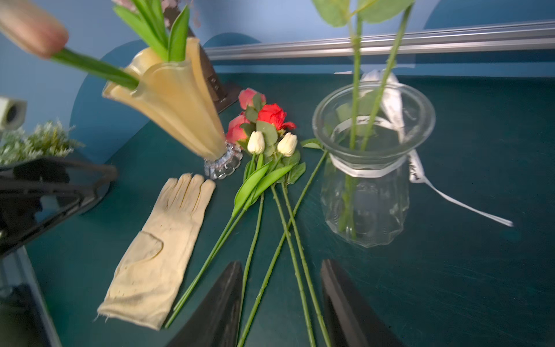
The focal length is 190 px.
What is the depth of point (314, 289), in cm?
26.2
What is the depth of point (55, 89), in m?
0.531
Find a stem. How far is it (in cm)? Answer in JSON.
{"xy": [286, 229], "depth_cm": 31.6}
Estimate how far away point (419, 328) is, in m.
0.213
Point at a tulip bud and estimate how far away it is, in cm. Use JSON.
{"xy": [288, 143], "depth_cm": 39.2}
